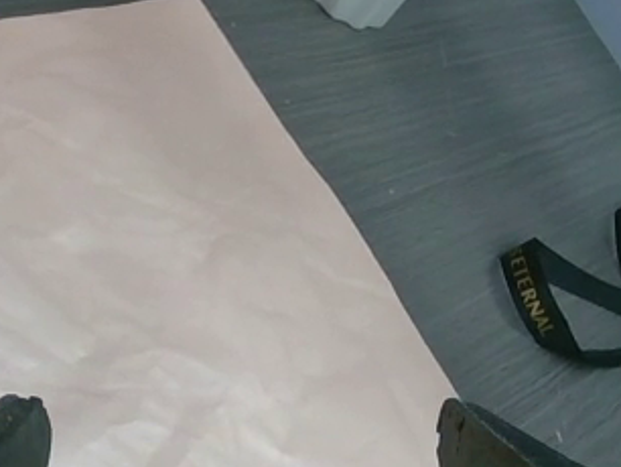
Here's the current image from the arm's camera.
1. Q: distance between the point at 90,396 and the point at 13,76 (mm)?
roughly 183 millimetres
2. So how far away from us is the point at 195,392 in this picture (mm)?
roughly 392 millimetres
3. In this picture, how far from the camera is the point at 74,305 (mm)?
roughly 382 millimetres
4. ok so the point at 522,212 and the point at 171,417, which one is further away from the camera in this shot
the point at 522,212
